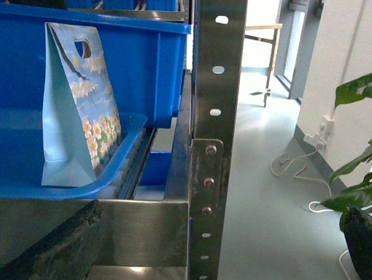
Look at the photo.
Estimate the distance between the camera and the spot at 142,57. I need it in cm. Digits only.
45.6

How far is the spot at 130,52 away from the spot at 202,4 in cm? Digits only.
20.1

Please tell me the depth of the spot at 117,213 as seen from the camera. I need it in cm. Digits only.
24.2

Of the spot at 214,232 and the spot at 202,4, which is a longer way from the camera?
spot at 214,232

